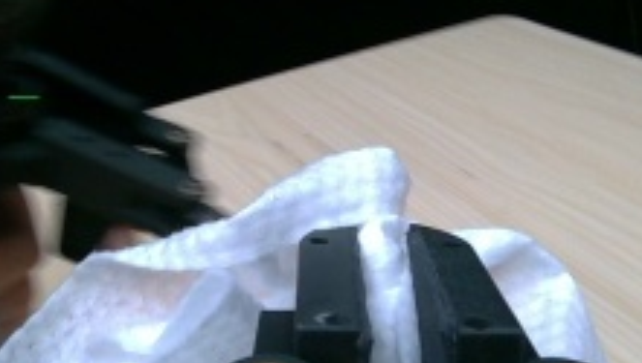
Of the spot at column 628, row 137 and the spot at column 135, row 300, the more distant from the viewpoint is the spot at column 628, row 137.
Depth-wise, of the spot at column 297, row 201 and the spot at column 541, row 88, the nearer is the spot at column 297, row 201.
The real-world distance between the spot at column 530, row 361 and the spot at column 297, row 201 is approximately 70 mm.
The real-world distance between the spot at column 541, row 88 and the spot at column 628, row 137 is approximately 96 mm.
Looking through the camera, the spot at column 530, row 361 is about 70 mm away.
